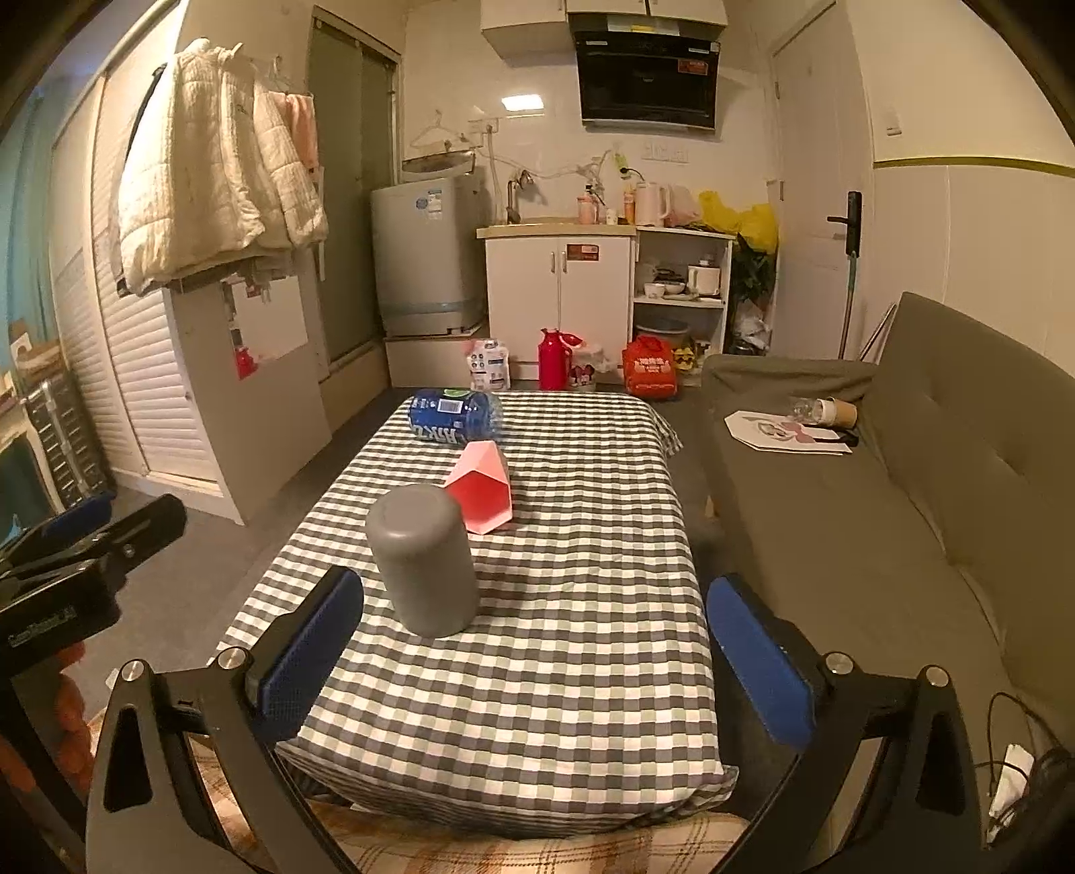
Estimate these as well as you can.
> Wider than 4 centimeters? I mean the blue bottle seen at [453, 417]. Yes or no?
yes
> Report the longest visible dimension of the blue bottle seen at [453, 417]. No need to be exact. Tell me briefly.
I'd guess 12 centimeters.
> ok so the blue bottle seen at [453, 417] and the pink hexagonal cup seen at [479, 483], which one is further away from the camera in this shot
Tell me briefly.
The blue bottle is further away.
